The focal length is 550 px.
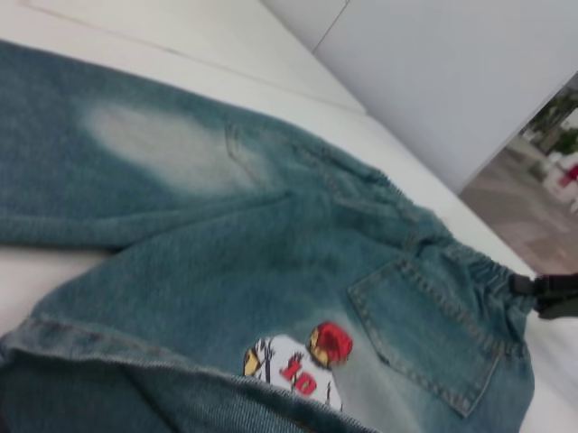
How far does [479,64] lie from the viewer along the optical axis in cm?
91.1

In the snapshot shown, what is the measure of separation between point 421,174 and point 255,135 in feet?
1.366

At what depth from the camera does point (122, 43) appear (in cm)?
51.1

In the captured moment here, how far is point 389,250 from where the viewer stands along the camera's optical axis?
0.491 meters

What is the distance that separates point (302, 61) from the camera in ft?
3.120

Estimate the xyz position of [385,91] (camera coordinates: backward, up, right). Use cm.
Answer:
(-100.0, 23.2, 18.5)

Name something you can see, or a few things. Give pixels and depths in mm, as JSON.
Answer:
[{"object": "waistband", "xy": [488, 271], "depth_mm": 571}]

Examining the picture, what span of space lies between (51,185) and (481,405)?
0.319 m

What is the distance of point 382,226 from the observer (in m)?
0.490

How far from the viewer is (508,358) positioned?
0.475m

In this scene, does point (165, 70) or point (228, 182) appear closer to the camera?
point (228, 182)

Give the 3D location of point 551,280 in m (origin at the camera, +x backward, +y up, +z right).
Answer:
(-0.546, -0.061, 0.264)

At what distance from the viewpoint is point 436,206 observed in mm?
773

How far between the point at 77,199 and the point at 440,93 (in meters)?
0.779

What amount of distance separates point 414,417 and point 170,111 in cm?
29.4

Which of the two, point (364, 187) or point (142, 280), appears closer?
point (142, 280)

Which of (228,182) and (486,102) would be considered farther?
(486,102)

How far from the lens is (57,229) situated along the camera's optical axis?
0.830 feet
